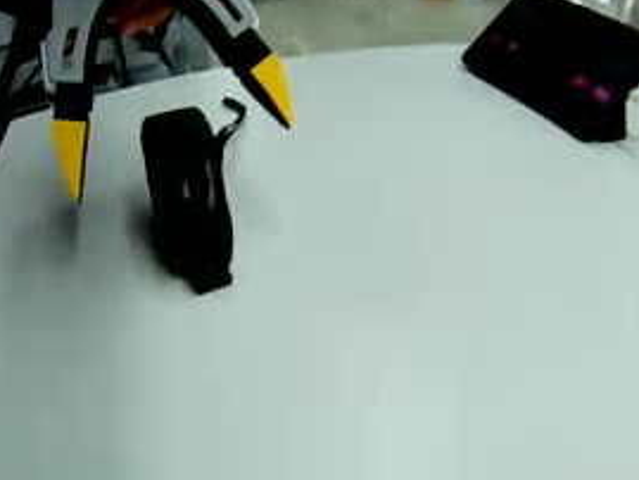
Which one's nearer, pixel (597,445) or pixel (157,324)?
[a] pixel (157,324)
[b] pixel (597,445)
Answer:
b
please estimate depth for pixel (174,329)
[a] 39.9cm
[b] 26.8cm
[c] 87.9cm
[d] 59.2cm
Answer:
b
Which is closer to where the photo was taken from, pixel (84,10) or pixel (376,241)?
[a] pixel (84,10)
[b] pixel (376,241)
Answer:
a
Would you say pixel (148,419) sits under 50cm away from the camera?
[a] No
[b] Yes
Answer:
b
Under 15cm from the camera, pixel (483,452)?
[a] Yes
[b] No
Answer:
b
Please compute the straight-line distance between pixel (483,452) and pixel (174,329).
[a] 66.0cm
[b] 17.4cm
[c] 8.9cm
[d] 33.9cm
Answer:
b
